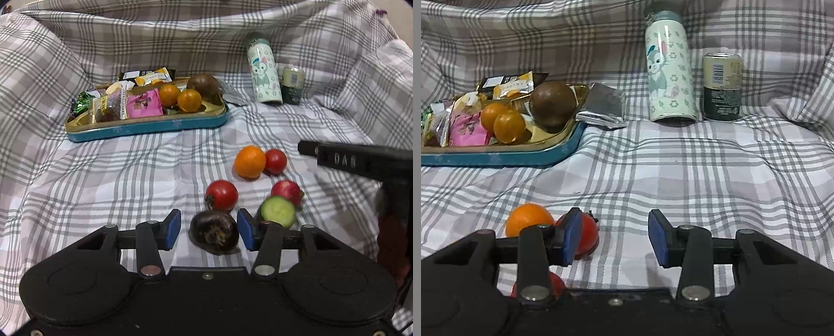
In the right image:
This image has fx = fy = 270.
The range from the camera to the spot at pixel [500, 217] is 24 centimeters.
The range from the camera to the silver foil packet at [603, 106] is 38 centimeters.
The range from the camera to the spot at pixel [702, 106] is 39 centimeters.
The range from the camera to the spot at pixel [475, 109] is 35 centimeters.
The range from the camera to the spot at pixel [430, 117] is 32 centimeters.
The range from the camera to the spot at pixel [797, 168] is 27 centimeters.
